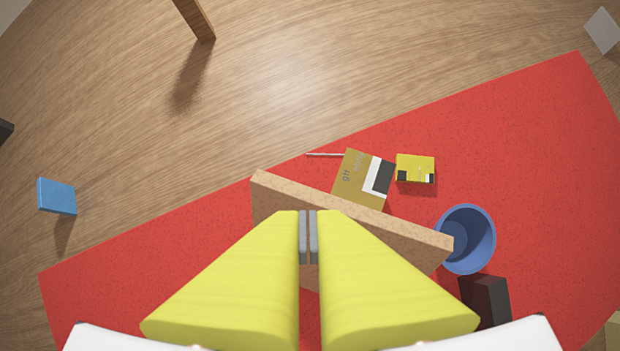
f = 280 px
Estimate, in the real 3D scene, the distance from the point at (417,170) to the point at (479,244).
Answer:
12.5 centimetres
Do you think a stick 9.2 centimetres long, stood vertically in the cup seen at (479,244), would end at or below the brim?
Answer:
Nope
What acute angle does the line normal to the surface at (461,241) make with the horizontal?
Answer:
90°
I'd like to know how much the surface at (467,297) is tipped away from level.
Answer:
90°
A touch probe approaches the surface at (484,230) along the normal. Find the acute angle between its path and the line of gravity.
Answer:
78°
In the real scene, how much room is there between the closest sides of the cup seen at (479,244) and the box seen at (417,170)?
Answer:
4.5 centimetres
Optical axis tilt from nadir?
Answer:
14°
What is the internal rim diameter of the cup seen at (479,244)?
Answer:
7.2 centimetres
